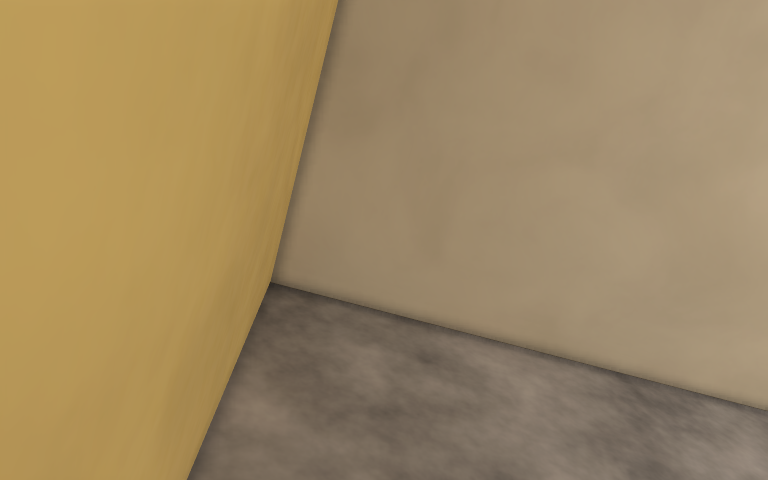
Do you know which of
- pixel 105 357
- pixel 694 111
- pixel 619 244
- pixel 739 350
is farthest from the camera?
pixel 739 350

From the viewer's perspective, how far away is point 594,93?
137.0 cm

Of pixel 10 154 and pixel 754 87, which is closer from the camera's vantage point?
pixel 10 154

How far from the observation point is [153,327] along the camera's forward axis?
17.67 inches

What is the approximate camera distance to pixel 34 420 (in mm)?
274

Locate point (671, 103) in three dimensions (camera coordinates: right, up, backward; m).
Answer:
(0.661, 0.314, -1.377)

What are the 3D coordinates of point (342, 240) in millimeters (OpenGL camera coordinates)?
(-105, -1, -1509)

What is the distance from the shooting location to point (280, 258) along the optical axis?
1.529 m

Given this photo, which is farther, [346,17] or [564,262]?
[564,262]

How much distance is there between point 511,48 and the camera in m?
1.335

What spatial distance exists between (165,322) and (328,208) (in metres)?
1.005

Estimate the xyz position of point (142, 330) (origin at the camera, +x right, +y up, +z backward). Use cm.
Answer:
(-16.9, -6.3, -42.0)

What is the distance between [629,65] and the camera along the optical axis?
53.01 inches

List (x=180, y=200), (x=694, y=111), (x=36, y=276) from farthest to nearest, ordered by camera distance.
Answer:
(x=694, y=111) > (x=180, y=200) > (x=36, y=276)

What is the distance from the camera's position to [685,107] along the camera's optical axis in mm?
1380

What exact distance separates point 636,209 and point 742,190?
0.831 ft

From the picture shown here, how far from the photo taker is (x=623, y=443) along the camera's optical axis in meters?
1.344

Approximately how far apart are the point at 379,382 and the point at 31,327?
42.91 inches

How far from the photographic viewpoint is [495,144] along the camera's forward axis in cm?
141.5

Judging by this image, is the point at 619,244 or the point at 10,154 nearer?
the point at 10,154

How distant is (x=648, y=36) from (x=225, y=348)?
1106mm

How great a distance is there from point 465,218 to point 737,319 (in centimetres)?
78.5

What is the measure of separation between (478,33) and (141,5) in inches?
45.56
